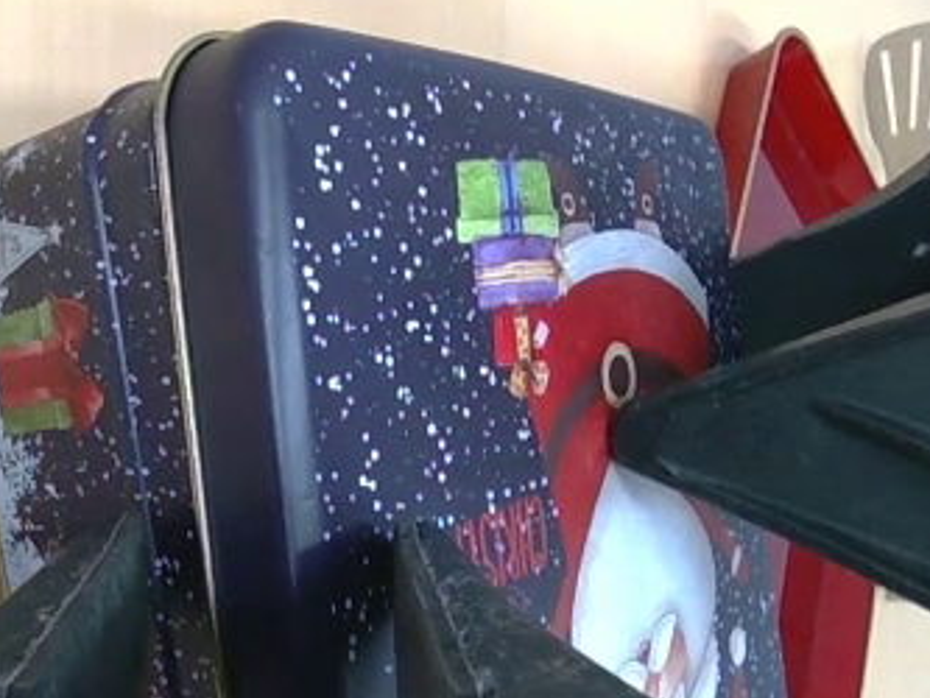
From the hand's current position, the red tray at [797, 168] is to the right.
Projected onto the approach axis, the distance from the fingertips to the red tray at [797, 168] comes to 10.9 in.
